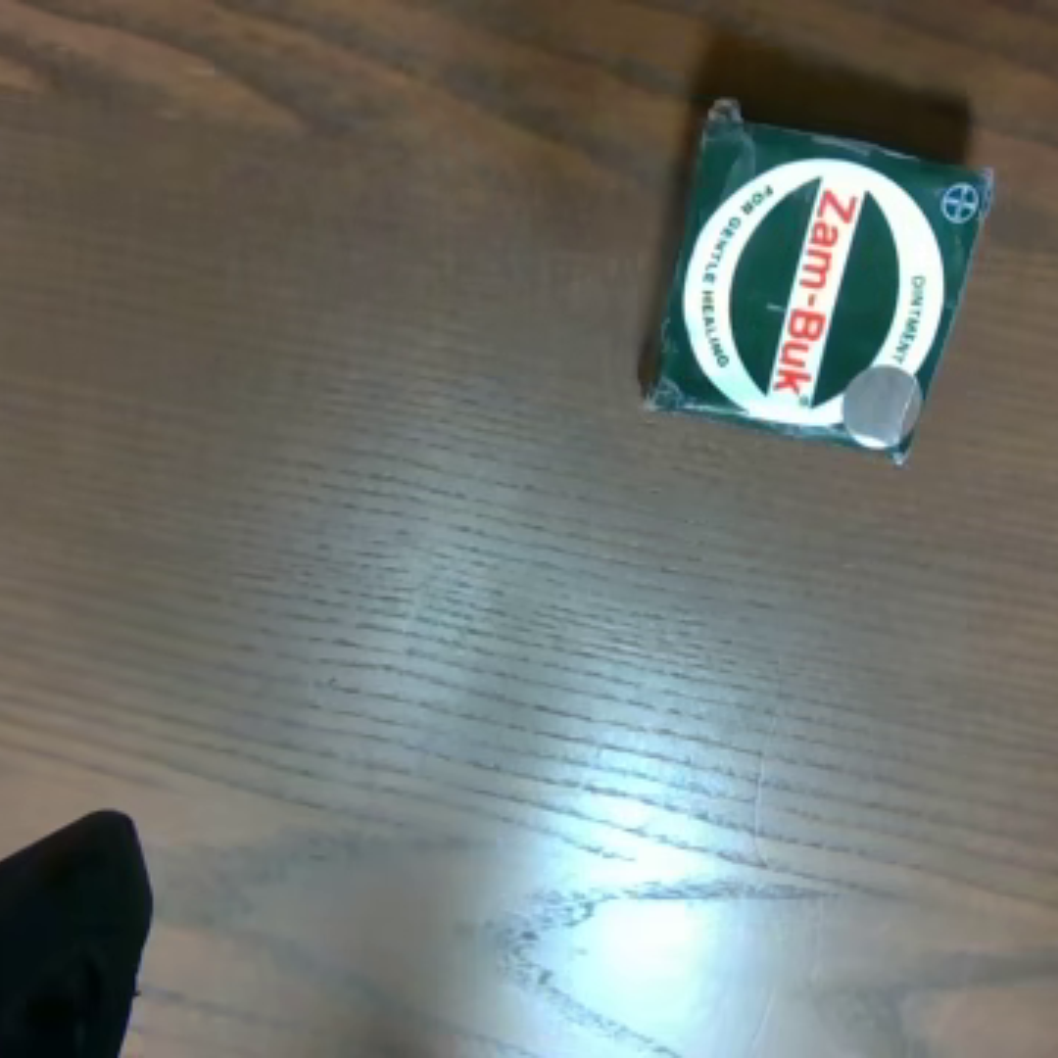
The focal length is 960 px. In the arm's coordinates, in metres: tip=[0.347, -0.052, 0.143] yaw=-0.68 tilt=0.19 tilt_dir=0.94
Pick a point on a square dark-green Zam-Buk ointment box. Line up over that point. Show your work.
Square dark-green Zam-Buk ointment box: at (830, 239)
Going straight down, the gripper lands at: (604, 508)
Error right in the picture ≈ 0.047 m
Error up in the picture ≈ 0.065 m
Picture right, in the arm's axes = (cos(yaw), sin(yaw)) = (cos(-0.68), sin(-0.68)) = (0.778, -0.629)
Picture up, in the arm's axes = (-sin(yaw), cos(yaw)) = (0.629, 0.778)
Move = error right * picture right + error up * picture up = 0.047 * (0.778, -0.629) + 0.065 * (0.629, 0.778) = (0.077, 0.021) m
Goal = tip + move = (0.347, -0.052) + (0.077, 0.021) = (0.424, -0.031) m
Length of the move = sqrt(0.077^2 + 0.021^2) = 0.080 m
Lined up before moving (within 0.02 m)? 0.080 >= 0.02, so no
